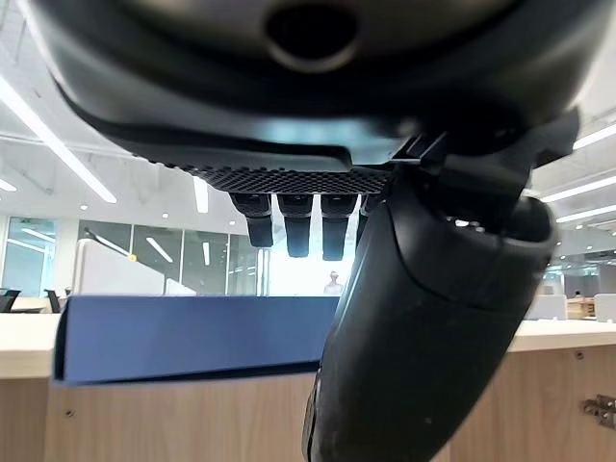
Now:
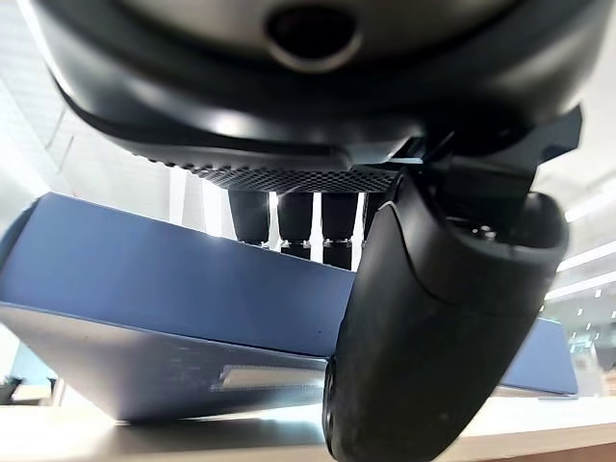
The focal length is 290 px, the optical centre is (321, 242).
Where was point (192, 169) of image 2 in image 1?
on the gripper
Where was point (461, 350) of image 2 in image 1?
on the gripper
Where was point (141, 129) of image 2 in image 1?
on the gripper
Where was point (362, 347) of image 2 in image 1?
on the gripper
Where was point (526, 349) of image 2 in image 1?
hidden
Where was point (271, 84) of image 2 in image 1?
on the gripper
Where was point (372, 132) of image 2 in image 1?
on the gripper
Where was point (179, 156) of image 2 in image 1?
on the gripper
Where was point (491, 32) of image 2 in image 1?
on the gripper
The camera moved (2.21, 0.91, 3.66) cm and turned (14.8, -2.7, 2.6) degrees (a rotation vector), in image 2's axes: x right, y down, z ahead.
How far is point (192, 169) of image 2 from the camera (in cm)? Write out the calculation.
Match in image 1: it moves with the camera, so can't triangulate
Estimated depth ≈ 7.3 cm
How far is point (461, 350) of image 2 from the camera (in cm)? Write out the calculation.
Match in image 1: it moves with the camera, so can't triangulate
Estimated depth ≈ 6.2 cm
